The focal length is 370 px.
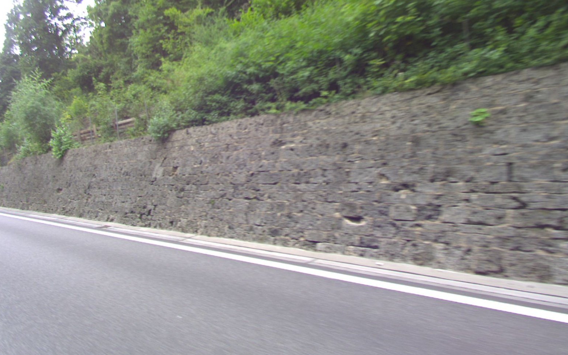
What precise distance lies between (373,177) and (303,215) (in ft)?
5.48

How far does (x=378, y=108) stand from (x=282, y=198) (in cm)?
272

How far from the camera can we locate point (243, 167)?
9.14m

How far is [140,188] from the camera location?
12081 millimetres

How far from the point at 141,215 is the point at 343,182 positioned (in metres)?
7.38

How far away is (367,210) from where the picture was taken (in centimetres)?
678

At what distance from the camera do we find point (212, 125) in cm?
1043

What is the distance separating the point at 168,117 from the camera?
37.8ft

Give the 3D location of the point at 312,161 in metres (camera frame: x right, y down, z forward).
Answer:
(0.59, -0.33, 7.85)

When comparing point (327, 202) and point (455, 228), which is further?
point (327, 202)

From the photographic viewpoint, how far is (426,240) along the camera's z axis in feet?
19.7

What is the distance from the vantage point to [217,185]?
377 inches

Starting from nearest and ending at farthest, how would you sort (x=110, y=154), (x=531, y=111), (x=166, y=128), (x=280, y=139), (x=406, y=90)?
(x=531, y=111)
(x=406, y=90)
(x=280, y=139)
(x=166, y=128)
(x=110, y=154)

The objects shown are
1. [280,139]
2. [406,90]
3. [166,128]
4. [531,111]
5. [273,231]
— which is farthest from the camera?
[166,128]

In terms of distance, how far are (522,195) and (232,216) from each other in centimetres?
591

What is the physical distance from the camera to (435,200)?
20.1 feet

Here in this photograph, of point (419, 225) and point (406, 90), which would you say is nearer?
point (419, 225)

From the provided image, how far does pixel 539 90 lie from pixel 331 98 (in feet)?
12.5

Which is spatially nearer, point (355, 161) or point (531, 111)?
point (531, 111)

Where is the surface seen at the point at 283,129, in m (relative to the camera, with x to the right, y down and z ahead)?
(-0.03, -1.09, 8.67)

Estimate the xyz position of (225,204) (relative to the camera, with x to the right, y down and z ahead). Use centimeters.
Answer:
(-148, 67, 922)

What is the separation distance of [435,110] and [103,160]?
1262cm

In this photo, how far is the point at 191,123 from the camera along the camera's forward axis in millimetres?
11705
